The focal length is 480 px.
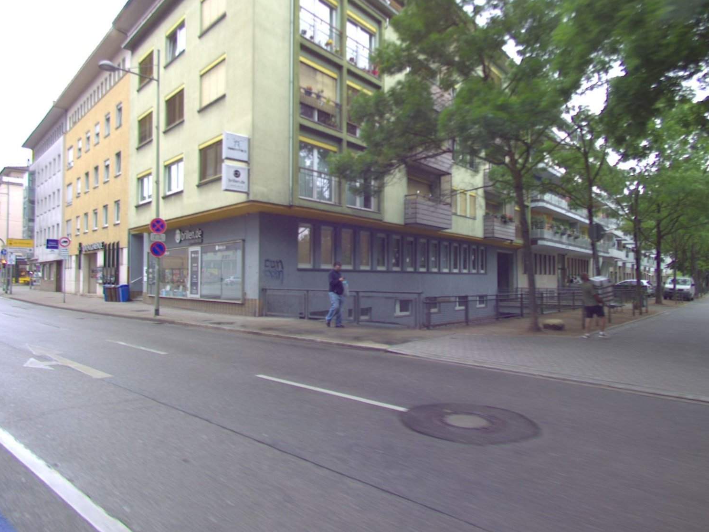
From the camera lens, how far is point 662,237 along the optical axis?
31593 mm

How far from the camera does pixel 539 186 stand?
18451mm

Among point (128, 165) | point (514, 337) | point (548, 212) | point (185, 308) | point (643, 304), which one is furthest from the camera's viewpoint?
point (548, 212)

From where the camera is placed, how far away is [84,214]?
3458cm

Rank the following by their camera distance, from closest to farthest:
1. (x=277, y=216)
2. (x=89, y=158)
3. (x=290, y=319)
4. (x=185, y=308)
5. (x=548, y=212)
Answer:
(x=290, y=319) → (x=277, y=216) → (x=185, y=308) → (x=89, y=158) → (x=548, y=212)

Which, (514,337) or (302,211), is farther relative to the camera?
(302,211)

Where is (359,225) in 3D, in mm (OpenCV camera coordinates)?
(209, -1738, 20800)

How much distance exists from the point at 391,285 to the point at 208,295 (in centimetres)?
865

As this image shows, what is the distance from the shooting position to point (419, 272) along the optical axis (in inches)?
1002

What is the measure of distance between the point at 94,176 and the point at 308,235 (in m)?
22.3

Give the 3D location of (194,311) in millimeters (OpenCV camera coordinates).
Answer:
(-6943, 1906, 20578)

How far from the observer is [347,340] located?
10959 millimetres

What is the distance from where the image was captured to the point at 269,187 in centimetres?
1590

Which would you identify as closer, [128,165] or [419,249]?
[419,249]

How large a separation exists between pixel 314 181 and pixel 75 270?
2795 centimetres

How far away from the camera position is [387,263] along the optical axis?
23.1m

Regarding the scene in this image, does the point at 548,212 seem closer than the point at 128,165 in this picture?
No

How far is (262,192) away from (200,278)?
635 cm

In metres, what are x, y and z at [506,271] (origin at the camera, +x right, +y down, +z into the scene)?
(11.76, 0.42, 36.91)

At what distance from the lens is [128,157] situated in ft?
90.5

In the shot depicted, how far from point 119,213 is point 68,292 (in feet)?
45.4

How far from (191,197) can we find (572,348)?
1455 centimetres

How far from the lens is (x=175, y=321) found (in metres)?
16.0
